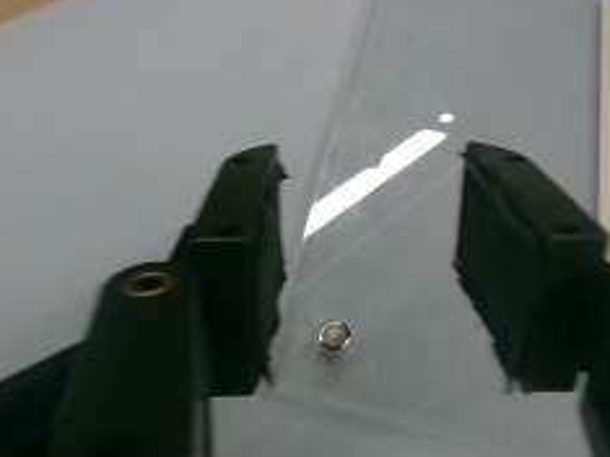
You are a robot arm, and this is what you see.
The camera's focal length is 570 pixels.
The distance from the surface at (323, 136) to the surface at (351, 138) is 0.010 m.
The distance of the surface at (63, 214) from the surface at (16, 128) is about 0.038 m.
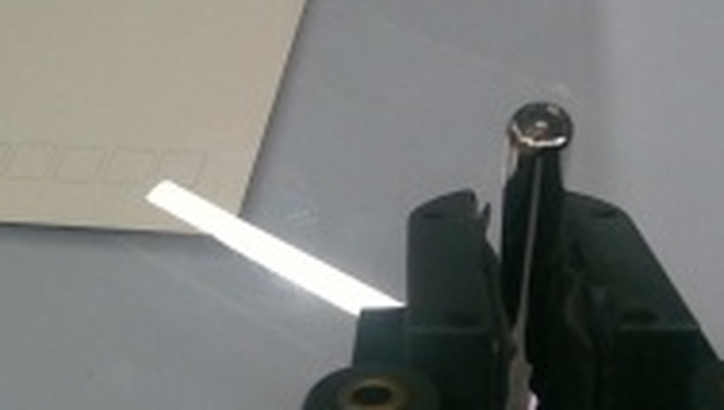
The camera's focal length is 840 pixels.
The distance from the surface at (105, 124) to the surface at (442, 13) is 0.079 m.
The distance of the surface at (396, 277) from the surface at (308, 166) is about 0.032 m.
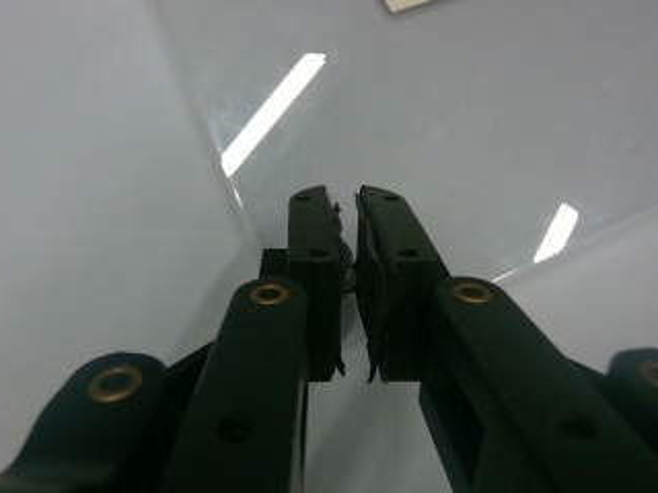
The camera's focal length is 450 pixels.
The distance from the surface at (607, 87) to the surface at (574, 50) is 0.017 m.
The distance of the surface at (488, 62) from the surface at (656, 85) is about 0.057 m.
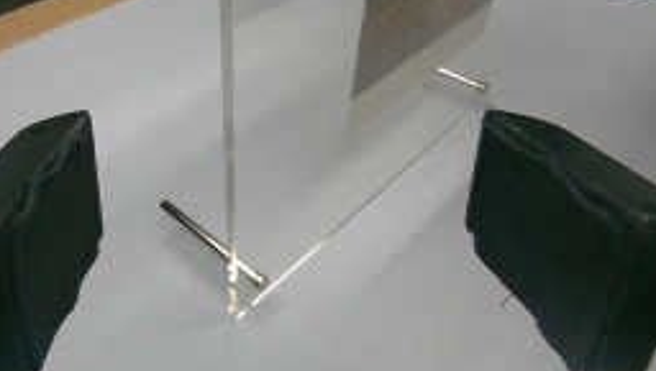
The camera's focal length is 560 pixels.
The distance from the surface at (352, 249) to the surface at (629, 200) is 0.209 m.
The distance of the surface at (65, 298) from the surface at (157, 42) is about 0.376 m.
